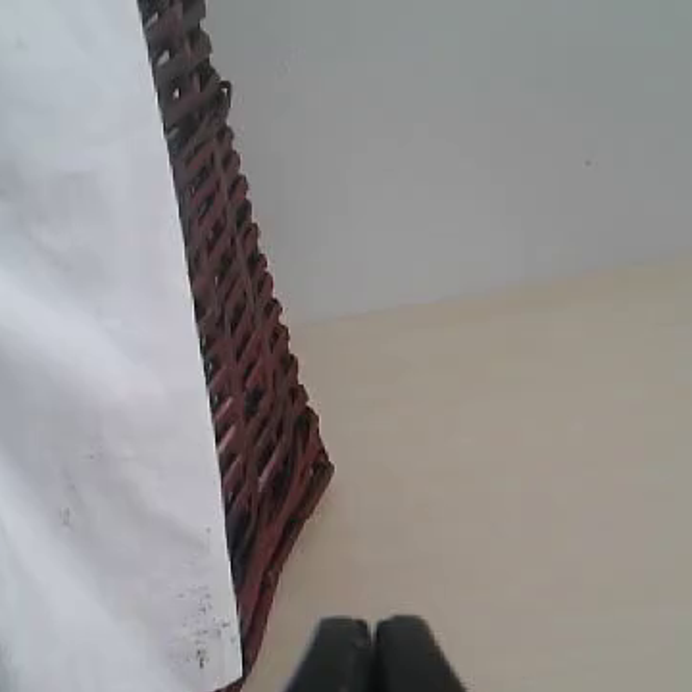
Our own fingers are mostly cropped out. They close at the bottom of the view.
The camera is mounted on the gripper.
Tell the distance of the fingers tips to the brown basket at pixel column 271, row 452. (Unit: centimetres) Roughly is fine. Format: JSON Answer: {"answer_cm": 34}
